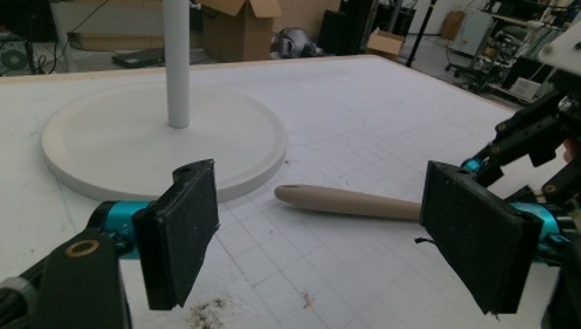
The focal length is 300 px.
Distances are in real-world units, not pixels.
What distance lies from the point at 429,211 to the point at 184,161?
19.7cm

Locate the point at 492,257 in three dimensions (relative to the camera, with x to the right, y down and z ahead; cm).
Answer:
(4.8, 2.2, 7.0)

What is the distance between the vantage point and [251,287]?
0.174 m

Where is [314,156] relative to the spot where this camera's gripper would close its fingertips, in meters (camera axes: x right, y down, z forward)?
(0.015, -0.015, 0.188)

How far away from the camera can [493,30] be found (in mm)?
3370

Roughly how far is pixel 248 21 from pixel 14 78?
1986 mm

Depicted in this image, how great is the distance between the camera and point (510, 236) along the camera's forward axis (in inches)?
2.55

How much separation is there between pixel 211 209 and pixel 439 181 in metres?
0.073

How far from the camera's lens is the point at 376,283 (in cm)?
19.1

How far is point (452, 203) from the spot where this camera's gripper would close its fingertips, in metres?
0.047

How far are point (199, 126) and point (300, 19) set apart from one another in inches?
124.34

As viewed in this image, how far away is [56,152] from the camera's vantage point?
0.225 m

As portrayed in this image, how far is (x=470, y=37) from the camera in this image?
11.726 feet

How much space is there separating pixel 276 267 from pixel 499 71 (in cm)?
385.9

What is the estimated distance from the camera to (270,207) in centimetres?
23.1

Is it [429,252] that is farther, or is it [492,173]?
[492,173]

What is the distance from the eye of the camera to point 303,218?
0.228 metres

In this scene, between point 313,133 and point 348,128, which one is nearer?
point 313,133

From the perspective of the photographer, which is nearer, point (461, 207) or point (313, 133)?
point (461, 207)

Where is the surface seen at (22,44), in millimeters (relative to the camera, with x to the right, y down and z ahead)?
(-1135, -507, 1252)

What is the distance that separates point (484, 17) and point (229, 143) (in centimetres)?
419.2

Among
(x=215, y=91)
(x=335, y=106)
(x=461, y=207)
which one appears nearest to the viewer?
(x=461, y=207)

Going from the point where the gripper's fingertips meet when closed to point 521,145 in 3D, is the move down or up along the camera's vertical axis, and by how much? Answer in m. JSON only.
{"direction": "up", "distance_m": 0.022}

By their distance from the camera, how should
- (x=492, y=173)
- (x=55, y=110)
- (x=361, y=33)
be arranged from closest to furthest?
(x=492, y=173), (x=55, y=110), (x=361, y=33)

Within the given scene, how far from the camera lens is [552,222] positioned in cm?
7.2

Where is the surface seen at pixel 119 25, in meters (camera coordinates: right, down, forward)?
(-1.001, -0.815, 1.730)

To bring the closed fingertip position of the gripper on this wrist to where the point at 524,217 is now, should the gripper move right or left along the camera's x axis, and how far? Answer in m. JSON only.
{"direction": "right", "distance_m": 0.042}
